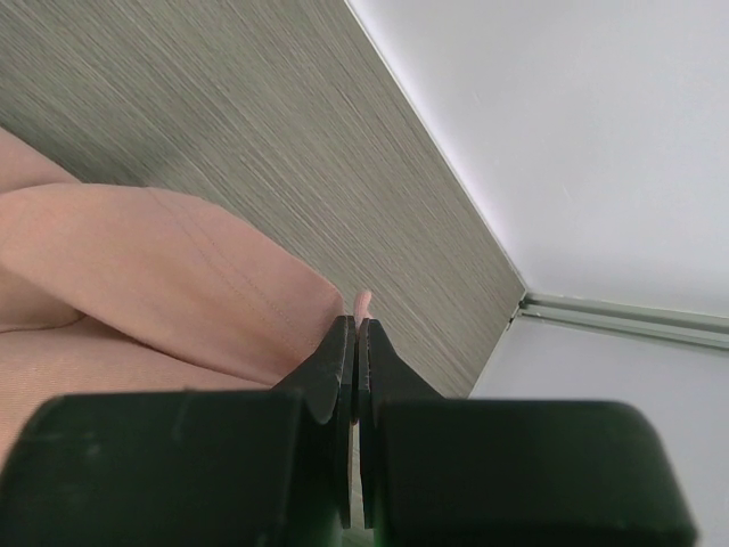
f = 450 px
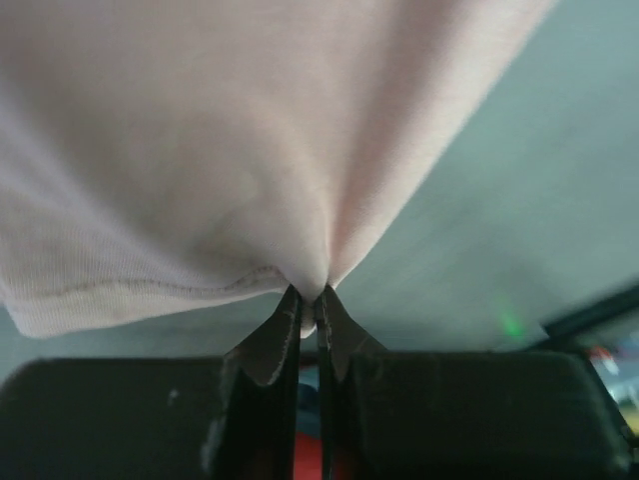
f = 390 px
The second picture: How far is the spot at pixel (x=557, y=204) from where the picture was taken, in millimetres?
142
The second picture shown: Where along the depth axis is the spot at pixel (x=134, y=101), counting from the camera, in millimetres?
84
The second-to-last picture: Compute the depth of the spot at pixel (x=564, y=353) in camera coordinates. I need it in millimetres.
563
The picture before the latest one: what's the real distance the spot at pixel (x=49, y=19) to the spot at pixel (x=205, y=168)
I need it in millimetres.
117
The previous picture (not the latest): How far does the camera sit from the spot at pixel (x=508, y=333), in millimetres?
597
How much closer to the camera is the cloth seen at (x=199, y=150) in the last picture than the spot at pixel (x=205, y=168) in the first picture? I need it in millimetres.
220
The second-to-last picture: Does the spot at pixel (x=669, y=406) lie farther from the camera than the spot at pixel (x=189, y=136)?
Yes.
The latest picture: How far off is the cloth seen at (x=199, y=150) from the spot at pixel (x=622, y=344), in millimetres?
378
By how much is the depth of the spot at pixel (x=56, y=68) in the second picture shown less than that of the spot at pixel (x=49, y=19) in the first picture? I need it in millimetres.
183
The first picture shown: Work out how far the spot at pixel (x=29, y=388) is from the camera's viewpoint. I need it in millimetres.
161
